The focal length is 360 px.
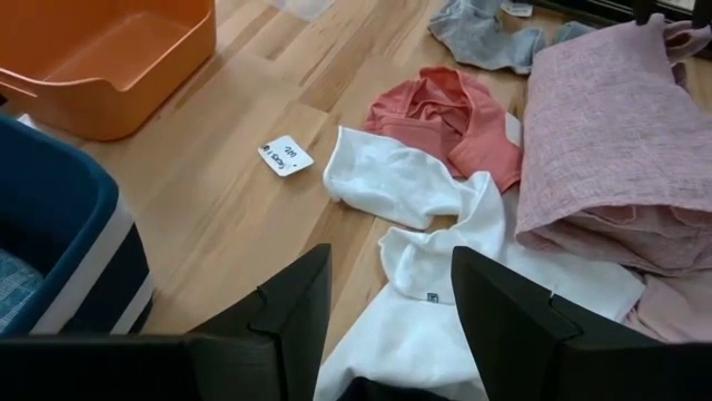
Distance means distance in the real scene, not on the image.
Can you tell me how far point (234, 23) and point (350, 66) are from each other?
0.16 m

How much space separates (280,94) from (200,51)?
95 mm

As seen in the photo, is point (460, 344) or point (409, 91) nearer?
point (460, 344)

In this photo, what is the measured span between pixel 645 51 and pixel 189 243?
1.669ft

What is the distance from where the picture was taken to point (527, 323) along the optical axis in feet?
0.22

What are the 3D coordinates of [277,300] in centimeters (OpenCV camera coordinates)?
(-1.6, 1.9, 7.0)

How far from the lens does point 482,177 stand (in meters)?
0.34

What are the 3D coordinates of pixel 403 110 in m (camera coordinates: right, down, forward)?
(0.047, -0.098, 0.381)

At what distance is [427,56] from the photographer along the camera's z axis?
453 millimetres

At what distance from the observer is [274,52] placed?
423 mm

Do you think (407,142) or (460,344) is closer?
(460,344)

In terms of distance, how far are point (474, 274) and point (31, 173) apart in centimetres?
22.7

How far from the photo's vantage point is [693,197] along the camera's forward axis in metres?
0.26

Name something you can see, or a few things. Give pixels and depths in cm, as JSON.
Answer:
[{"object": "white cloth", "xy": [412, 189], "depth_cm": 32.5}]

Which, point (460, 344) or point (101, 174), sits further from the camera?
point (460, 344)

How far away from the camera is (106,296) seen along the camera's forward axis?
0.609 ft

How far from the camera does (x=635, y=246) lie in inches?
12.76

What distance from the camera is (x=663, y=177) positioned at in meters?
0.26
